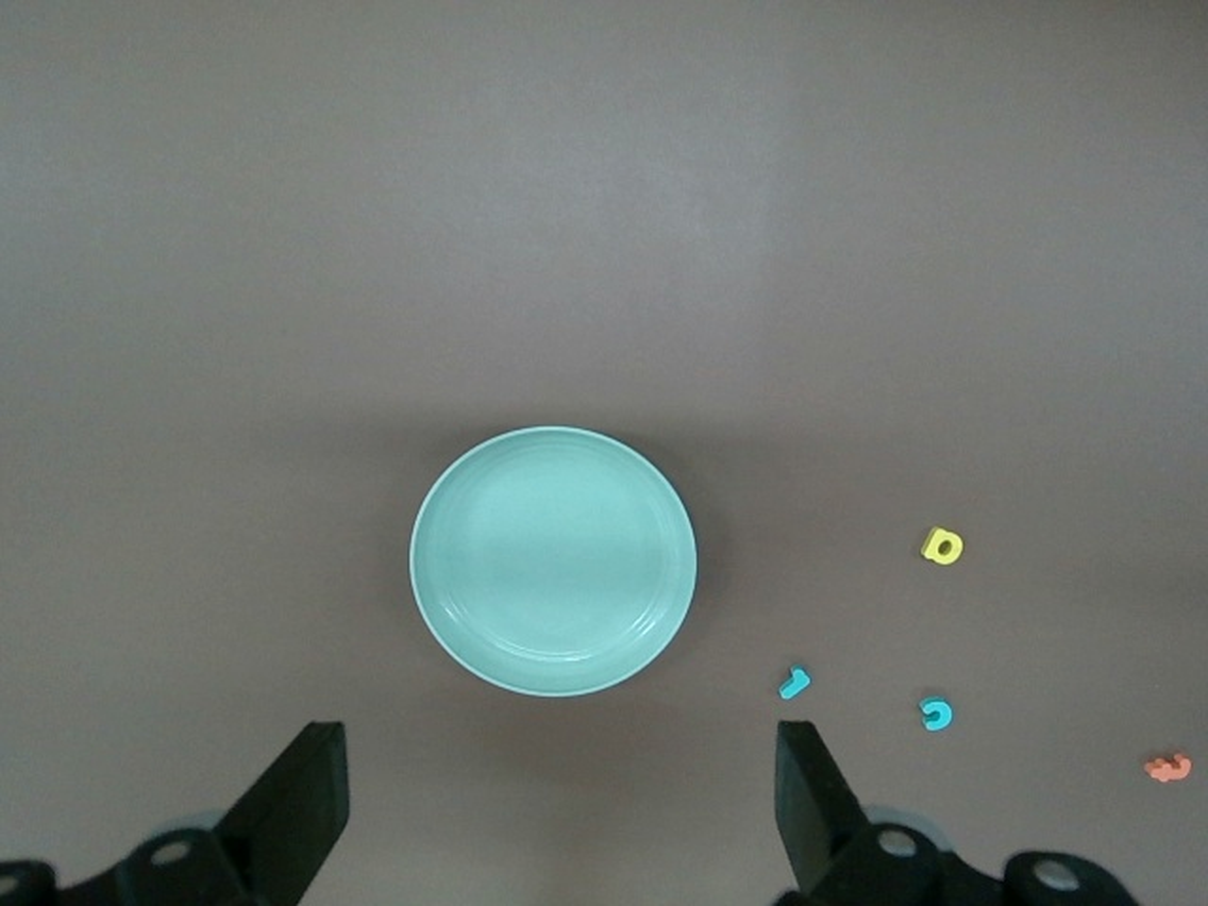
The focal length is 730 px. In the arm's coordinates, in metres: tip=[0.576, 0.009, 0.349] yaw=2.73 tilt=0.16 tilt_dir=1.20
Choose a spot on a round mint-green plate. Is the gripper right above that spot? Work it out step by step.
Round mint-green plate: at (552, 538)
Where the gripper would land: (590, 433)
Gap right in the image ≈ -0.030 m
Gap up in the image ≈ -0.082 m
Image right, in the arm's axes = (cos(yaw), sin(yaw)) = (cos(2.73), sin(2.73)) = (-0.916, 0.400)
Image up, in the arm's axes = (-sin(yaw), cos(yaw)) = (-0.400, -0.916)
Move = gap right × image right + gap up × image up = -0.030 × (-0.916, 0.400) + (-0.082) × (-0.400, -0.916) = (0.060, 0.063) m
Goal = tip + move = (0.576, 0.009) + (0.060, 0.063) = (0.636, 0.072) m
Length of the move = √(0.060² + 0.063²) = 0.087 m
Lined up (within 0.02 m)? 0.087 ≥ 0.02, so no
